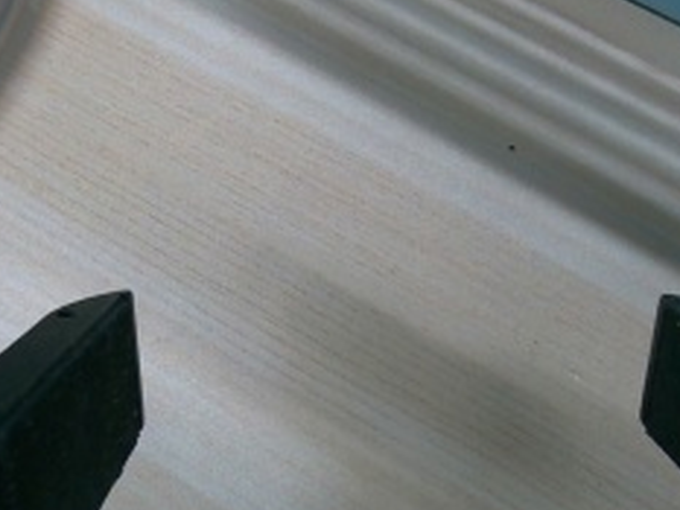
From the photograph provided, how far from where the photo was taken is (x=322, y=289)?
0.139 meters

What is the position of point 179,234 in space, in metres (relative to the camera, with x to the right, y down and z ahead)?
(-0.036, -0.005, 0.144)

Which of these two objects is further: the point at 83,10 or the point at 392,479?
the point at 83,10

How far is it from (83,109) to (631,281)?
0.129 m

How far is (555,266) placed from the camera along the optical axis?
134 mm

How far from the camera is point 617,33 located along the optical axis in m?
0.138

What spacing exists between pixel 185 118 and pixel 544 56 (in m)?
0.081

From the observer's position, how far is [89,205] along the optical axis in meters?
0.148

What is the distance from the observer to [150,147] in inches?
5.81

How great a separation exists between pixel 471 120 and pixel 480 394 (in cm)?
5.9

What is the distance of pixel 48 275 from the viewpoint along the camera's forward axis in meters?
0.147

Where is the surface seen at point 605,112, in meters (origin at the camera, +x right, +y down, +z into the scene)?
(0.056, -0.030, 0.136)

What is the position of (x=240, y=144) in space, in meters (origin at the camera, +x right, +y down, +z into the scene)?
(-0.023, -0.025, 0.145)

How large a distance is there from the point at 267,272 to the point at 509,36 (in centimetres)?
7.4

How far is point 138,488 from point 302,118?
0.090 metres

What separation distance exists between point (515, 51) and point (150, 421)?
0.376 feet

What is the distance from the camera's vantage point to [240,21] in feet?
0.488

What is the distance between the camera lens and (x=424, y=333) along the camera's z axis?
13.5cm

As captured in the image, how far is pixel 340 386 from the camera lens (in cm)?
13.6
